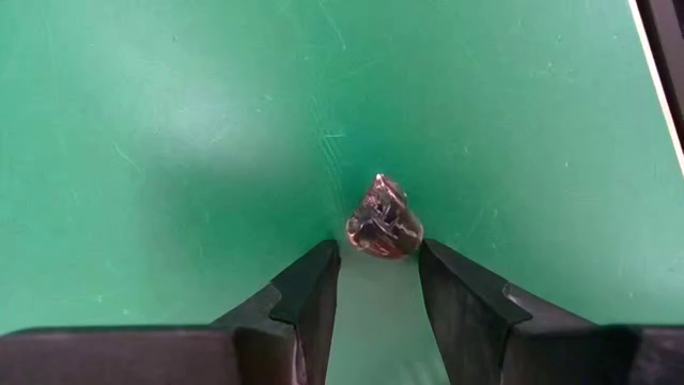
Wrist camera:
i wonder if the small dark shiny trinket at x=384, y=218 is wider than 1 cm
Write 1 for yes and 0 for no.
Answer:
1
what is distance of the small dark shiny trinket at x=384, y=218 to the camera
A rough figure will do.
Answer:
10 cm
